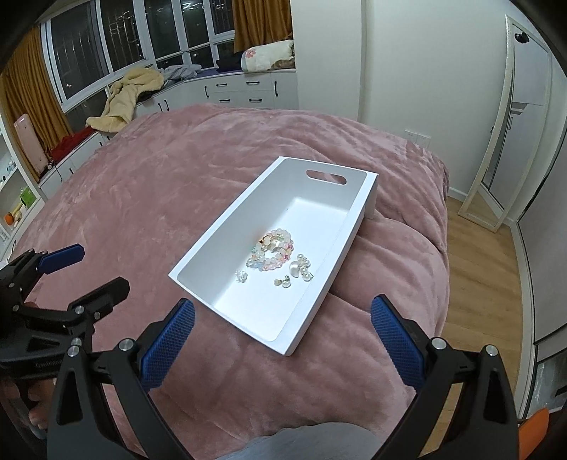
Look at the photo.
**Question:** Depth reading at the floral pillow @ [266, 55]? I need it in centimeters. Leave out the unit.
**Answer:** 121.5

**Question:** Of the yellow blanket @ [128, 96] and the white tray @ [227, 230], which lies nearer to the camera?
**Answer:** white tray

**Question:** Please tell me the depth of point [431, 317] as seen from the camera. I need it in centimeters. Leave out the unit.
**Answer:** 25.0

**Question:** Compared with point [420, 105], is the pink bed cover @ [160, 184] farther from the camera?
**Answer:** No

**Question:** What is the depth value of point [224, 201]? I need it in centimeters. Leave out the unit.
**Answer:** 46.5

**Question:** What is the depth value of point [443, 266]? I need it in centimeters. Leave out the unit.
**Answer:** 29.9

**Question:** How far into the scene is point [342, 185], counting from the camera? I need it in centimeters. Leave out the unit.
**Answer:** 36.5

